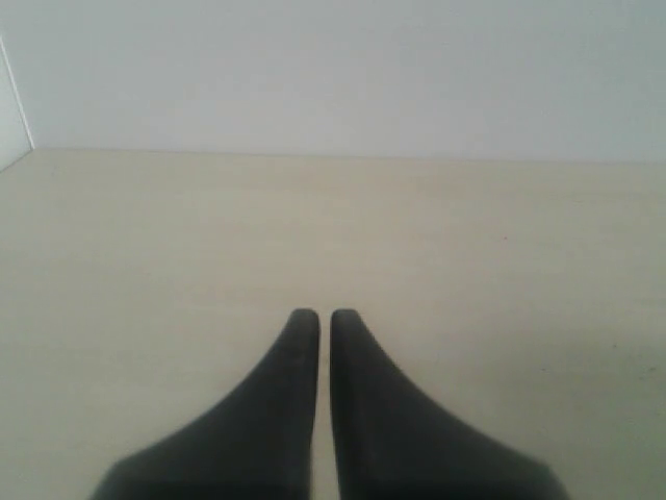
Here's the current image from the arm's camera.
**Question:** Taking point (83,481) as the closer one, how much farther is point (386,255)? Give it in centimeters.
**Answer:** 19.5 cm farther.

**Question:** Is point (88,230) nearer the camera than point (120,363), or is it the reverse?
**Answer:** I'd say point (120,363).

**Question:** Say how far point (141,380) is from point (120,363). Give it in centimeters.
**Answer:** I'd say 2.7 cm.

**Question:** I want the depth gap: how far behind point (154,298) is point (163,186)? Give it in centimeters.
**Answer:** Point (163,186) sits 18.3 cm further back.

